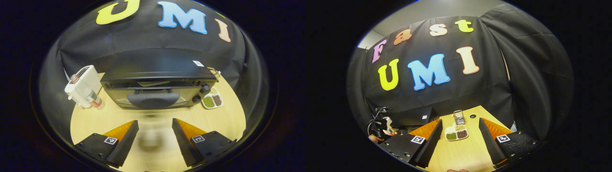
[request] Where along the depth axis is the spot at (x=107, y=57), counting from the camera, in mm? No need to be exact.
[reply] 459 millimetres.
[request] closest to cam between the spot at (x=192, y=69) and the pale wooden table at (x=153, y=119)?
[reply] The spot at (x=192, y=69).
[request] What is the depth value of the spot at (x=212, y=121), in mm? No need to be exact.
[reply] 229 millimetres.
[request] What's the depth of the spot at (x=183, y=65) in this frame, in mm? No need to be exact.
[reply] 196 millimetres.
